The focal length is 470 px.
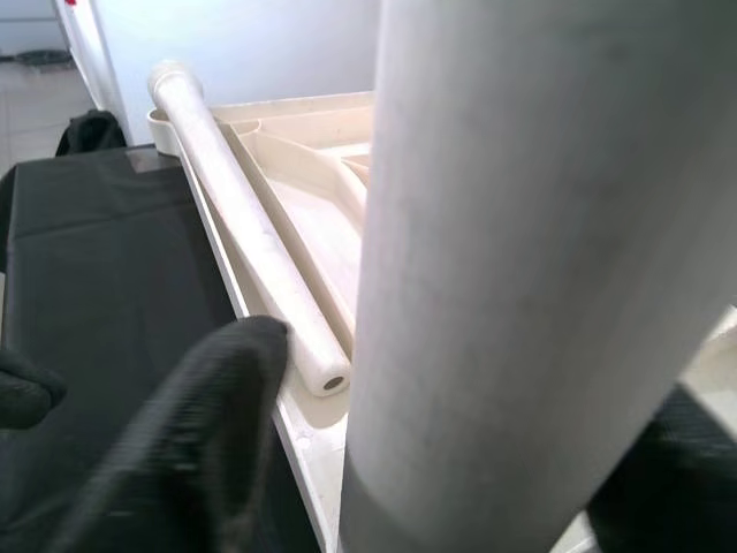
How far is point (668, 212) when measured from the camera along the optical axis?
46 millimetres

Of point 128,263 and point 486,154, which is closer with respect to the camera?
point 486,154

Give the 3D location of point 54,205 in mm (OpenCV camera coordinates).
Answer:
(-255, -54, 378)

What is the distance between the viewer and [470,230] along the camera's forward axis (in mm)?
52

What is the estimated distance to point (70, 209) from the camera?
0.375 meters

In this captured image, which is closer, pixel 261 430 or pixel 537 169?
pixel 537 169

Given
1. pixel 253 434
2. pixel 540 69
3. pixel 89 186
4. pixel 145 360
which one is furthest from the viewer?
pixel 89 186

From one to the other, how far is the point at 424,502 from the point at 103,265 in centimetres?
32.6

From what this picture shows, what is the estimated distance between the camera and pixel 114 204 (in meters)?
0.386

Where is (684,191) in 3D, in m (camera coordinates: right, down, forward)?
(0.031, -0.008, 0.045)

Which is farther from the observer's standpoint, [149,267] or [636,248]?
[149,267]

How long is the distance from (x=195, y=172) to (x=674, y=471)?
33.2 centimetres

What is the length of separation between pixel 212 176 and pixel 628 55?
0.303 m

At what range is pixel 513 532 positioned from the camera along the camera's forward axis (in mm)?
63

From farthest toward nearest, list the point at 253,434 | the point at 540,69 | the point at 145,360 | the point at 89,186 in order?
the point at 89,186 > the point at 145,360 > the point at 253,434 > the point at 540,69

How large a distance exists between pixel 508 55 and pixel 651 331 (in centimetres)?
3.6

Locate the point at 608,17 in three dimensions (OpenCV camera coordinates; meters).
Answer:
(0.020, -0.021, 0.039)

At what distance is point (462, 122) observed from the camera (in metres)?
0.047

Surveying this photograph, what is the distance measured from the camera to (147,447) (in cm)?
5.8

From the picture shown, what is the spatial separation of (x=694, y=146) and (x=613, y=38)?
0.013m

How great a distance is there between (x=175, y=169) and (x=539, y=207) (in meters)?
0.451

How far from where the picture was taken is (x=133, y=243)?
0.347 metres

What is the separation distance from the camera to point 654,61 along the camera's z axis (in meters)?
0.040
